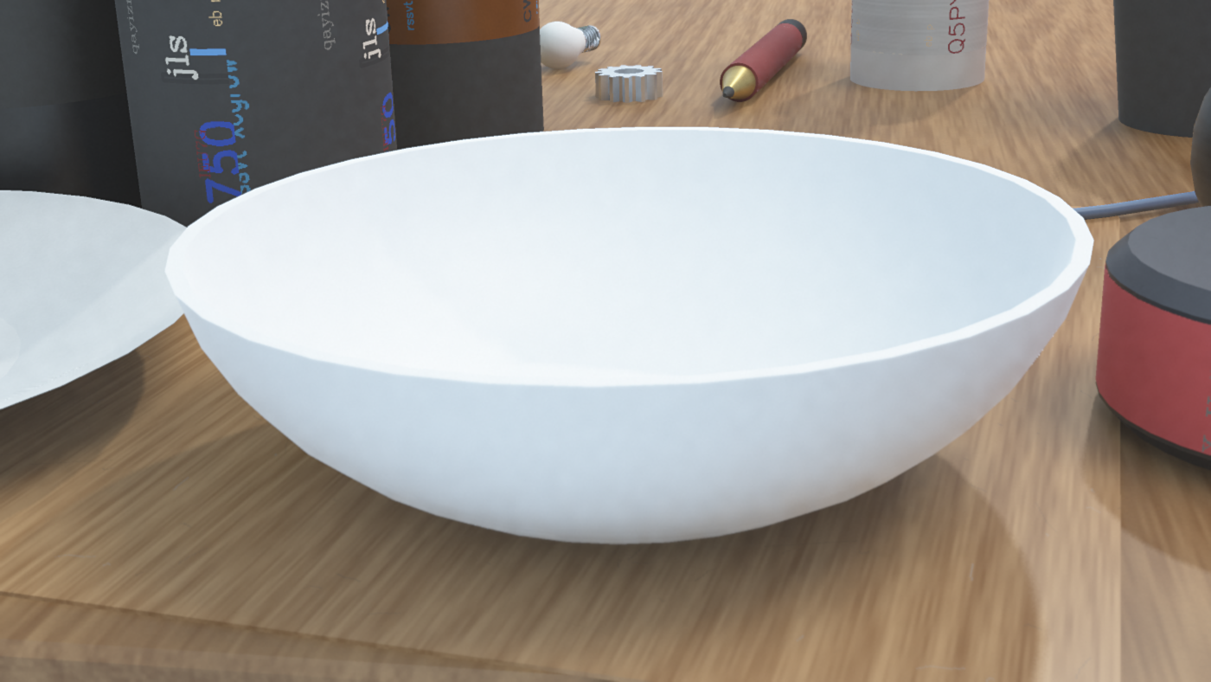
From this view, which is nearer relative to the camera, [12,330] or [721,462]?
[721,462]

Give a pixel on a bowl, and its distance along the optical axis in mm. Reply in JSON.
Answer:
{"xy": [631, 301], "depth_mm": 366}

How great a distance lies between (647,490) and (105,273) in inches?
8.38

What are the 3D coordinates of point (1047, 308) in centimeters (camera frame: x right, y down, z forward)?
(7.0, -0.5, 25.1)

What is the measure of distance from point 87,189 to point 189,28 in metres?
0.08

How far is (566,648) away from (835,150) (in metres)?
0.16

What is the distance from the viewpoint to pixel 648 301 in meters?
0.37

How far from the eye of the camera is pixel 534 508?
0.24m

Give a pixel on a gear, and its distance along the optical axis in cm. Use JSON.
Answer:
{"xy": [629, 83], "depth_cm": 65.3}

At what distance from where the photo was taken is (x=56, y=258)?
0.41 meters

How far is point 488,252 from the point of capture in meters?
0.37

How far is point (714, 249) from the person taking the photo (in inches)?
14.56

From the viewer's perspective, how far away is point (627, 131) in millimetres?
377

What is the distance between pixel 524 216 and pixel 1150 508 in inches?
6.18

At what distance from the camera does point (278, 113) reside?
17.15 inches

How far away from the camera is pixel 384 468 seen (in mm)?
247

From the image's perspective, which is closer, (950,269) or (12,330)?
(950,269)

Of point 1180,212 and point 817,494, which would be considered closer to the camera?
point 817,494

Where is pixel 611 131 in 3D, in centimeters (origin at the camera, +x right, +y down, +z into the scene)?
(0.2, -5.0, 37.7)
